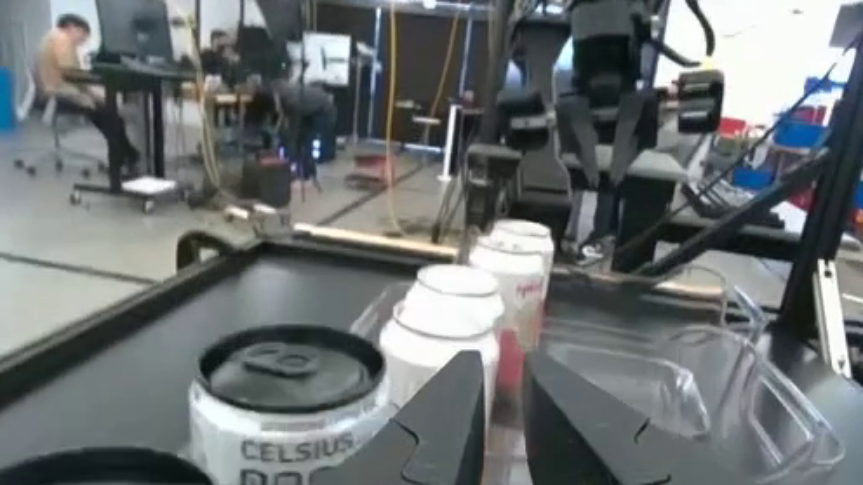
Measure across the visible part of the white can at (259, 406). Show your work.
Physical span ~ 5.5 cm
Edges: (190, 406), (388, 406)
Span in pixels = 388 - 190 = 198 px
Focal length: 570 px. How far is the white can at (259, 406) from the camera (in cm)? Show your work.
Distance from the camera = focal length * physical span / span in pixels = 570 * 5.5 / 198 = 15.8 cm
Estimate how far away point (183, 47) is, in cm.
386.2
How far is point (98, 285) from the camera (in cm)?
297.3
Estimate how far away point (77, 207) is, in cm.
422.3
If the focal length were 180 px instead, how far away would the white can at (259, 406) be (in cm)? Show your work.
Distance from the camera = focal length * physical span / span in pixels = 180 * 5.5 / 198 = 5.0 cm
